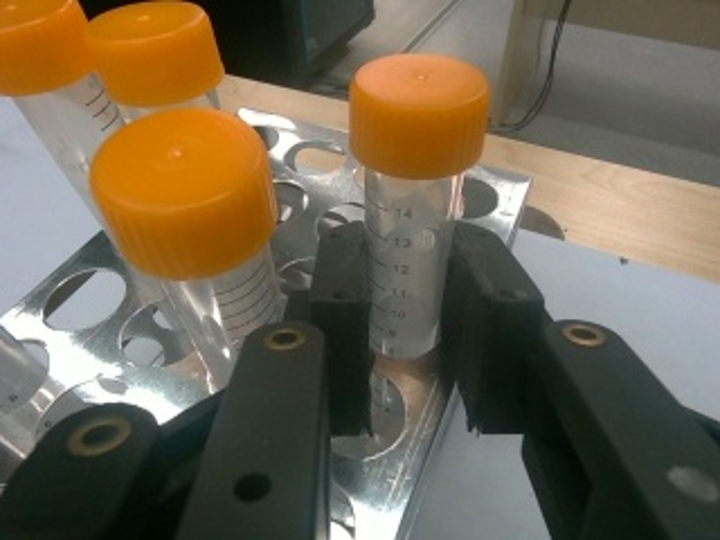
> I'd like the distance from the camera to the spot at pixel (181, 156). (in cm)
5.8 cm
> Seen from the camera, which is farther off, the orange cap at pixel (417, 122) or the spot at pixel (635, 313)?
The spot at pixel (635, 313)
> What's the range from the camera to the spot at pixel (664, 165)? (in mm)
1334 mm
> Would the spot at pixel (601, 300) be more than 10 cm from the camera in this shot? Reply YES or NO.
YES
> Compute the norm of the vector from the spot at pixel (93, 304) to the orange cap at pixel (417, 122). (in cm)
19.2 cm
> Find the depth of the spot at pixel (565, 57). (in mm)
1766 mm
